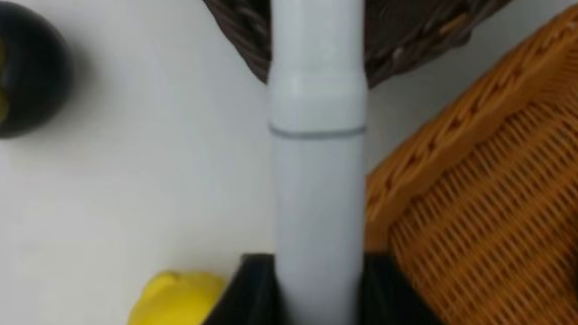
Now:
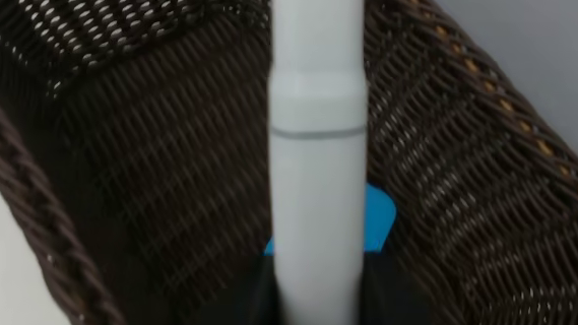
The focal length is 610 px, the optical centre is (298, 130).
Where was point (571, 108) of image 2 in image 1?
out of view
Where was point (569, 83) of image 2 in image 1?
out of view
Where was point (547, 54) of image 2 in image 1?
out of view
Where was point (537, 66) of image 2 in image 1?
out of view
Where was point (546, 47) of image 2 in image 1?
out of view
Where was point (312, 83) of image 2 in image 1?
moved
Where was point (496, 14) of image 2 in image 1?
out of view
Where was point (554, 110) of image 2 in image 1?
out of view
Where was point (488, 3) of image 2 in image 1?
out of view
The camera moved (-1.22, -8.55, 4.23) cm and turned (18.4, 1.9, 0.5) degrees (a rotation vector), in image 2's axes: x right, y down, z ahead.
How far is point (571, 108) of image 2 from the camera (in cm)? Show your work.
Same point in image 1: out of view, so can't triangulate
Depth by eye ≈ 39.7 cm
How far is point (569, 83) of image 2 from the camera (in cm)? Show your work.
Same point in image 1: out of view, so can't triangulate
Depth by eye ≈ 40.1 cm
